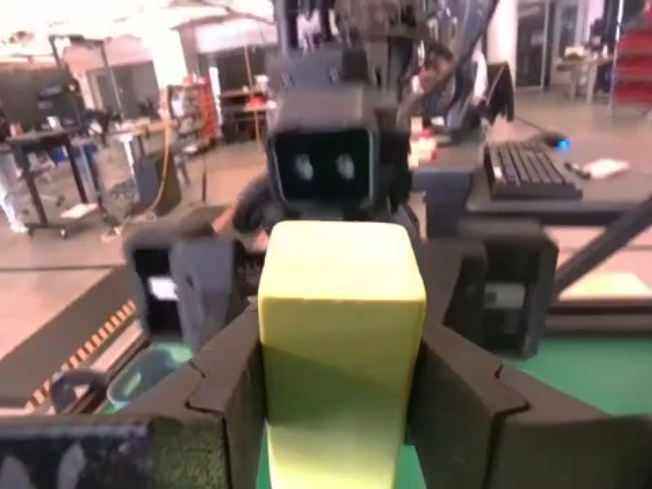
Q: What's the depth to the yellow rectangular block located at 338,345?
A: Approximately 8.0 cm.
Q: What's the depth to the surface at 129,144?
A: Approximately 423.8 cm.
Q: What's the depth to the surface at 242,401?
A: Approximately 6.9 cm.
Q: What's the depth to the surface at 2,374?
A: Approximately 200.7 cm.
Q: What's the depth to the surface at 325,264?
A: Approximately 8.3 cm.
Q: What's the depth to the surface at 201,247?
A: Approximately 18.6 cm.
Q: How far apart, point to point, are the yellow rectangular block located at 338,345 and the surface at 129,144?
A: That's roughly 470.7 cm.
